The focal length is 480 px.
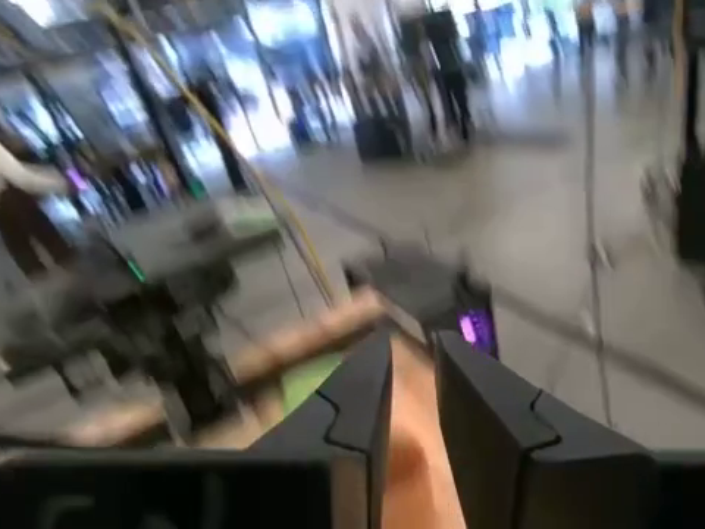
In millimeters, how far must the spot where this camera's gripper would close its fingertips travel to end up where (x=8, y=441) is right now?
758

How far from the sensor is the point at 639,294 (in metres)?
1.889

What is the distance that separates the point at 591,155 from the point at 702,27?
1419 millimetres

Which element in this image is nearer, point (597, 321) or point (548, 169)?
point (597, 321)

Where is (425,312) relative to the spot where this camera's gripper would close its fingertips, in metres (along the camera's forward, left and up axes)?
(0.769, -0.120, -0.069)

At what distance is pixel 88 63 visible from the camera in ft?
11.609

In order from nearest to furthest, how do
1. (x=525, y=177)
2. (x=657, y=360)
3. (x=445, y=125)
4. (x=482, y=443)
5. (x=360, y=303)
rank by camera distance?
(x=482, y=443), (x=360, y=303), (x=657, y=360), (x=525, y=177), (x=445, y=125)

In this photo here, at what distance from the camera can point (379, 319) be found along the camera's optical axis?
0.904 metres

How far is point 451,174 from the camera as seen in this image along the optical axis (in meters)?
3.647

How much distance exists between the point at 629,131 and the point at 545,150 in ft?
1.979

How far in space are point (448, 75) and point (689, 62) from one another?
6.956 feet

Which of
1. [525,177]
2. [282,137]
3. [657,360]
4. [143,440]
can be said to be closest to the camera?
[143,440]

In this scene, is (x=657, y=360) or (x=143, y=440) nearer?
(x=143, y=440)

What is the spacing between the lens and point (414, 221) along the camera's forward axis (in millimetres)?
3017

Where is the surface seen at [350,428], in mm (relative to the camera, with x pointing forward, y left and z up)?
(64, 0, -22)

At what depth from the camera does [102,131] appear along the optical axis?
137.74 inches

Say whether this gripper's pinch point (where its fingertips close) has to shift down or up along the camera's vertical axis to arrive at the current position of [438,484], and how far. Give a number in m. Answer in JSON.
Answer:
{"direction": "down", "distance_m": 0.252}

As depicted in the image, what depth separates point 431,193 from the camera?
132.66 inches

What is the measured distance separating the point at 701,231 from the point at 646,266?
1.108ft

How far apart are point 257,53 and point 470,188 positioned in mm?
2360

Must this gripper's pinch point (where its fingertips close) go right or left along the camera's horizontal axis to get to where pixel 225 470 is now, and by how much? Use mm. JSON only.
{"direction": "left", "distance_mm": 25}

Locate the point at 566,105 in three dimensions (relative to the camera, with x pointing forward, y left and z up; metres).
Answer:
(3.809, -1.751, 1.303)

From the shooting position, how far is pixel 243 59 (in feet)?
14.015

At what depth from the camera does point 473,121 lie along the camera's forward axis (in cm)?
405.1

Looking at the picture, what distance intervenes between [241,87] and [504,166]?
8.056ft

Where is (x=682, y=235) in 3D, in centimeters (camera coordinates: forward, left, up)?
(179.8, -129.6, 11.3)

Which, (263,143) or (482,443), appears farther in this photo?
(263,143)
